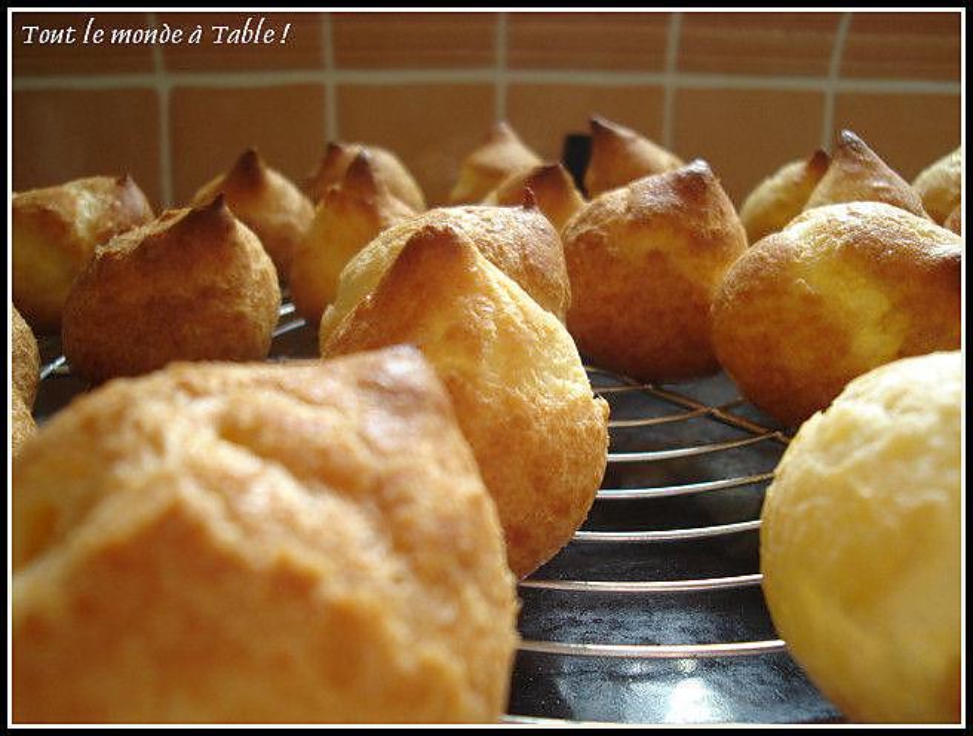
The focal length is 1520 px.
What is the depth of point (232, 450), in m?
0.16
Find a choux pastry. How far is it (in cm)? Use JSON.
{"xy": [260, 552], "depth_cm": 15.6}
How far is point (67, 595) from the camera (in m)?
0.15
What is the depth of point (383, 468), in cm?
16.6
